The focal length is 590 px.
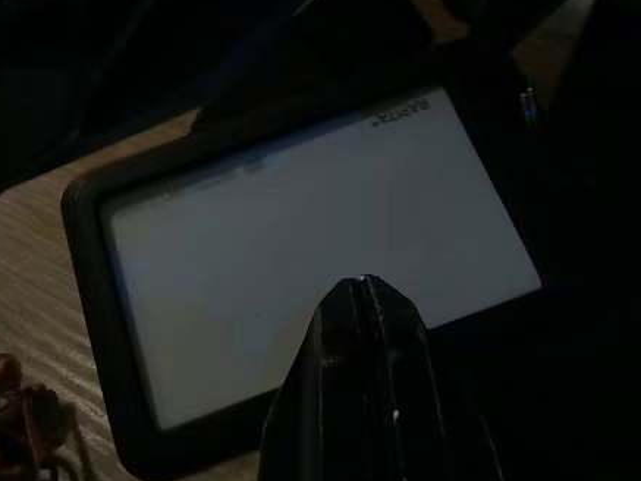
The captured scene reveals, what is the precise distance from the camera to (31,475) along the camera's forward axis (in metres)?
0.114

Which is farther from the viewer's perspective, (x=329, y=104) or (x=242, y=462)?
(x=329, y=104)

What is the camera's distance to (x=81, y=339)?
12.8 cm

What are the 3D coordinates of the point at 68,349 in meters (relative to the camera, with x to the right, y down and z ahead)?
(-0.056, 0.024, 0.128)

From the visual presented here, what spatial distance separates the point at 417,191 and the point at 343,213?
0.053 feet

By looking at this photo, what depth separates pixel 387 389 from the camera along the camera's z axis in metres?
0.072

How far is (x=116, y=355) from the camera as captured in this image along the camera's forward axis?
0.118 meters

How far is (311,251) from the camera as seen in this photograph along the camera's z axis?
118 mm

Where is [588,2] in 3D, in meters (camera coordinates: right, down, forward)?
(0.075, -0.067, 0.160)

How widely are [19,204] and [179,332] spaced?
2.82 inches

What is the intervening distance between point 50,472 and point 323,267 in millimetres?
68

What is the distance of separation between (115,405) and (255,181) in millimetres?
54

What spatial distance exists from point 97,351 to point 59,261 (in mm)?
32

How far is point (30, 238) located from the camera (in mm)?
148

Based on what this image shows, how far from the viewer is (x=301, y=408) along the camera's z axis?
73 millimetres

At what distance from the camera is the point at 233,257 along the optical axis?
0.120 meters

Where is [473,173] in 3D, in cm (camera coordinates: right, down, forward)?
(3.2, -1.4, 12.3)

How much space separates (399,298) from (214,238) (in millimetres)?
47

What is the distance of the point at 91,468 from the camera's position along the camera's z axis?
0.380 feet
